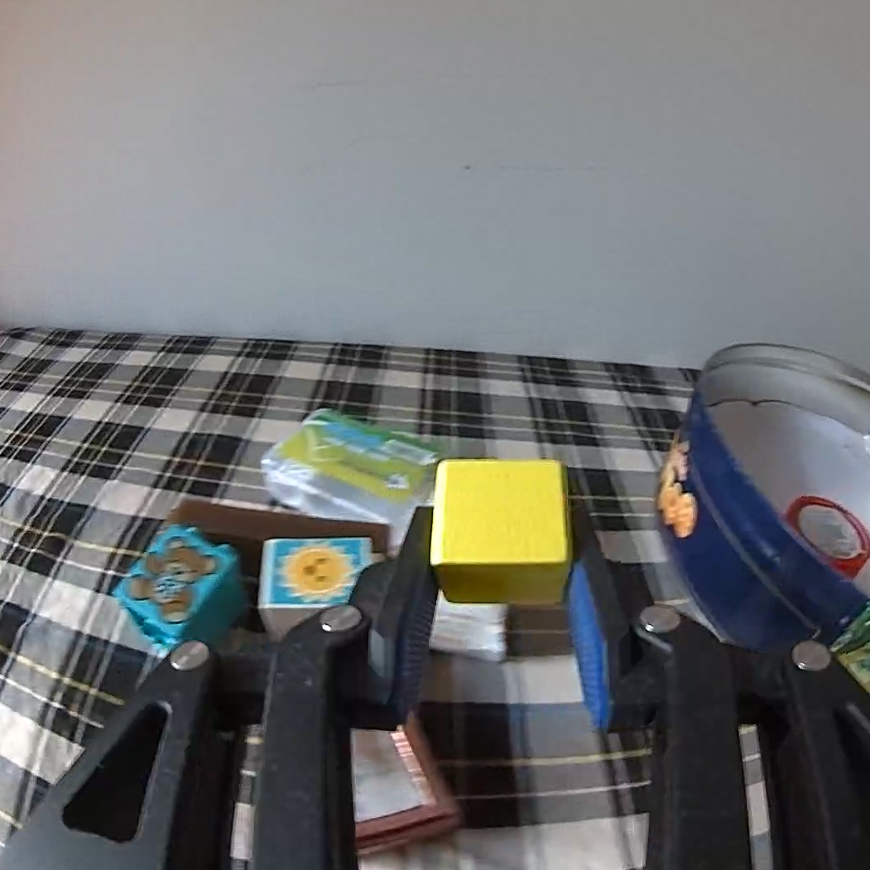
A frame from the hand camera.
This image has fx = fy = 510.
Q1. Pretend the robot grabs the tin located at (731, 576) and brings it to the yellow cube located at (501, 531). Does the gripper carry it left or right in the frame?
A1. left

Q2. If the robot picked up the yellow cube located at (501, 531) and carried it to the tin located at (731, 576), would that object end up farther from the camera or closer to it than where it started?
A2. farther

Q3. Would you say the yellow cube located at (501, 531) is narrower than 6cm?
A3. yes

